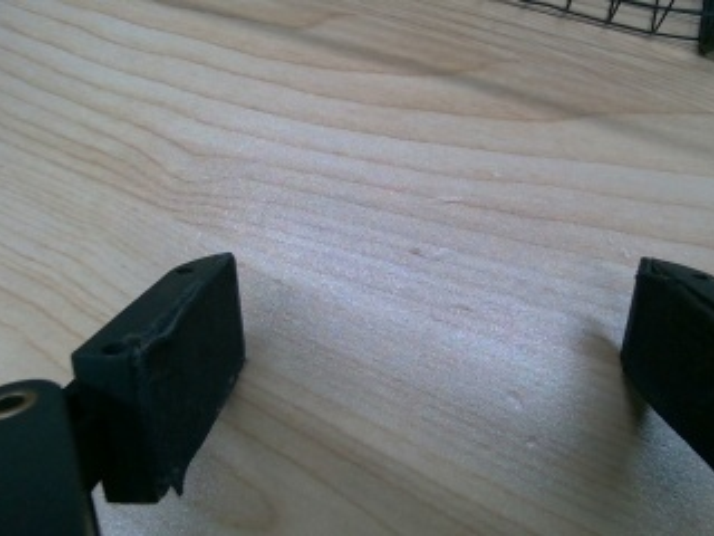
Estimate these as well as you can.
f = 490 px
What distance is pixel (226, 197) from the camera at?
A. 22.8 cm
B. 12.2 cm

B.

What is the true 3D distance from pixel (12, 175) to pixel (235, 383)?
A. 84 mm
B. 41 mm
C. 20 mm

A.

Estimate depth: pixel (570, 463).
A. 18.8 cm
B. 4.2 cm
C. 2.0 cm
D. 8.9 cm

D.

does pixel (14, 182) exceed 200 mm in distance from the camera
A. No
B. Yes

A.

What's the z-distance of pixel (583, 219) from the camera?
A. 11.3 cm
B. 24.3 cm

A.

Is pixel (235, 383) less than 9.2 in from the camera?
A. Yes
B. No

A.

